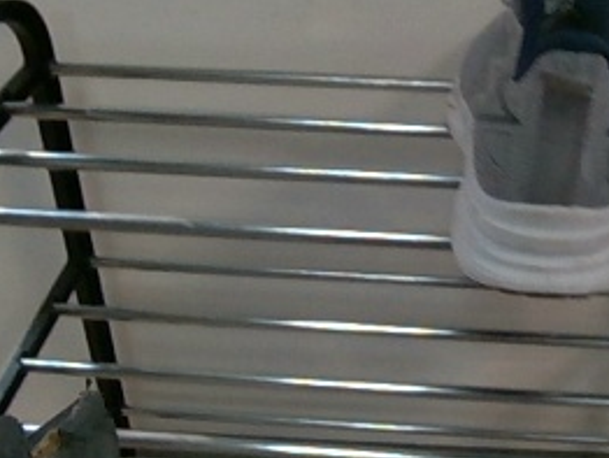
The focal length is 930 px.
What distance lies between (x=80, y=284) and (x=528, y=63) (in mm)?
429

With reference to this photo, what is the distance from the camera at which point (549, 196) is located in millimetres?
362

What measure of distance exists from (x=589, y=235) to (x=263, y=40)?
0.269 metres

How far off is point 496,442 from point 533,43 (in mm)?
500

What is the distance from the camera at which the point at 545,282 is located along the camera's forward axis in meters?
0.377

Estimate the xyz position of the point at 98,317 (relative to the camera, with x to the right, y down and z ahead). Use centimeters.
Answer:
(-14.4, 6.3, 67.6)

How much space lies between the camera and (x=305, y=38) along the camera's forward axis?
558mm

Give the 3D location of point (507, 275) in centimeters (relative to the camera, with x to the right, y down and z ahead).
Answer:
(8.5, 1.9, 37.9)

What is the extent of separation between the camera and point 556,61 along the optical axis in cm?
36.0

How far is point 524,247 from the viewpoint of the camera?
37.1 centimetres

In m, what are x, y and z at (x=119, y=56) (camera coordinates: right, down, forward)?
(-0.113, -0.107, 0.590)

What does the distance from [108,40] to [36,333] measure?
0.695 feet

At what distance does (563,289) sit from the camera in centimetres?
38.0

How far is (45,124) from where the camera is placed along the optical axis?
58.4cm

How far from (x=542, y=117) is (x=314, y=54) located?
229 millimetres

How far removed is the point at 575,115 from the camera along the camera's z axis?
0.355m

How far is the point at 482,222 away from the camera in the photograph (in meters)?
0.380
